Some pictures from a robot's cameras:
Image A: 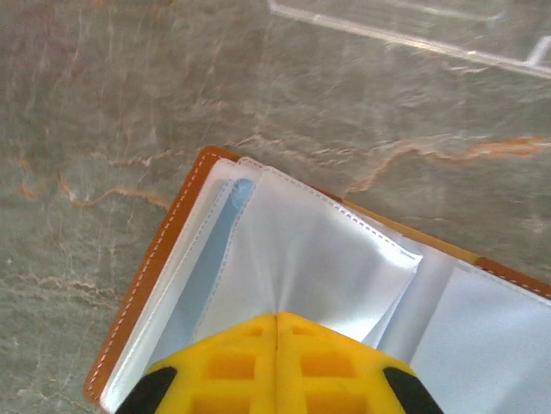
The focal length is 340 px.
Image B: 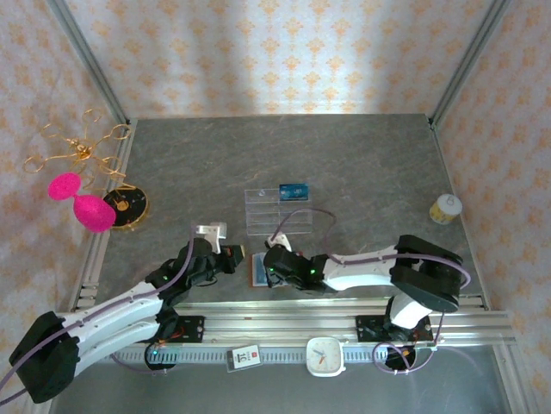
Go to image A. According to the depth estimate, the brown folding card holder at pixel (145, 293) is 128 mm from the camera.
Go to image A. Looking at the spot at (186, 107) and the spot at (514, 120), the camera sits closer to the spot at (514, 120).
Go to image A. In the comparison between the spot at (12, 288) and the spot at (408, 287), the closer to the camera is the spot at (408, 287).
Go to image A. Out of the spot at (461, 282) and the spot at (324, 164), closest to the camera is the spot at (461, 282).
